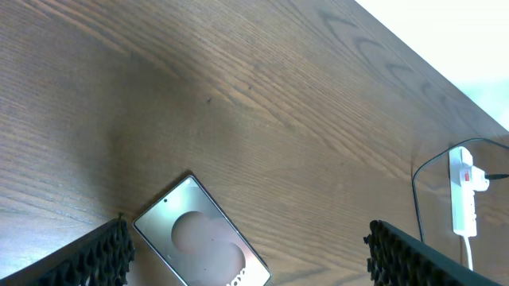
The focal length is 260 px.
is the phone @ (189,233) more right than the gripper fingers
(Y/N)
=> N
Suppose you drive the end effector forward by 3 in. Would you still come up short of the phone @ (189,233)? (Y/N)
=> Y
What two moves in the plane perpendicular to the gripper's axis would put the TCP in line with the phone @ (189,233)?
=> 2.9 in left, 5.7 in down
